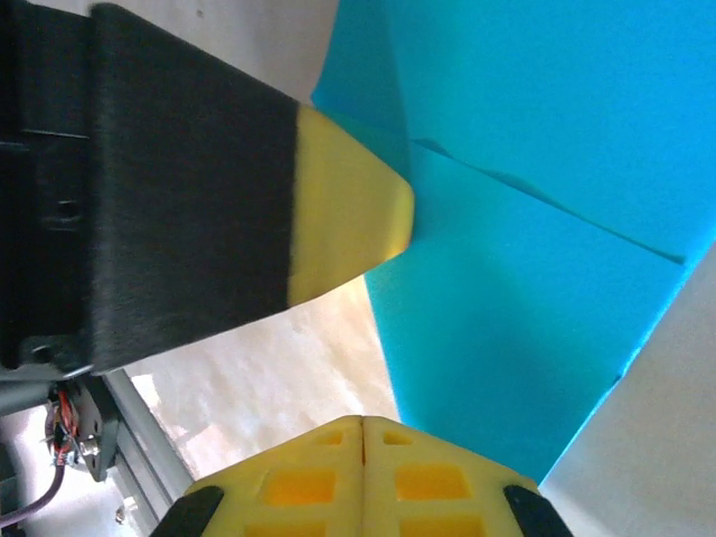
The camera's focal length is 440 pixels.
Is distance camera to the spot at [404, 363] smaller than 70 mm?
No.
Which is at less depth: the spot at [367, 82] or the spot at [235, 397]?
spot at [367, 82]
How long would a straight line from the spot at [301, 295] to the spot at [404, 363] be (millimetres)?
47
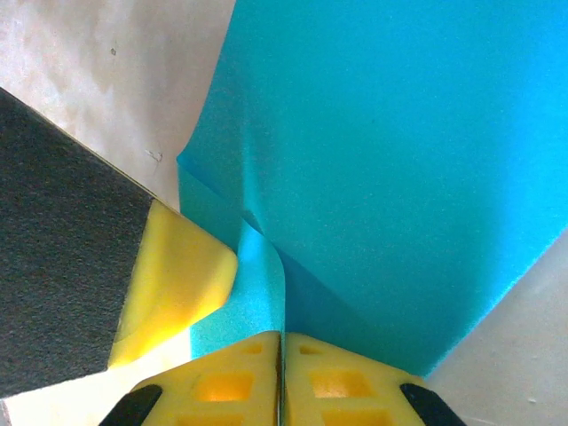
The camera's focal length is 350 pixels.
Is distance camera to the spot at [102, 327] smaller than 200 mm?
Yes.
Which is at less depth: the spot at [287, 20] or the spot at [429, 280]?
spot at [429, 280]
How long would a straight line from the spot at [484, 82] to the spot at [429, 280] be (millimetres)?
42
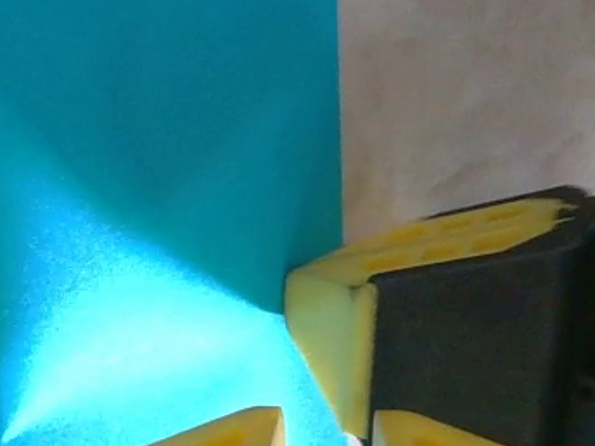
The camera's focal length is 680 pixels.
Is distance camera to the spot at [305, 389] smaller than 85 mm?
No.
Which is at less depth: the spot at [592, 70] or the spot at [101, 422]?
spot at [101, 422]
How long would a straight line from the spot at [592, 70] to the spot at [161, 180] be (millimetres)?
130
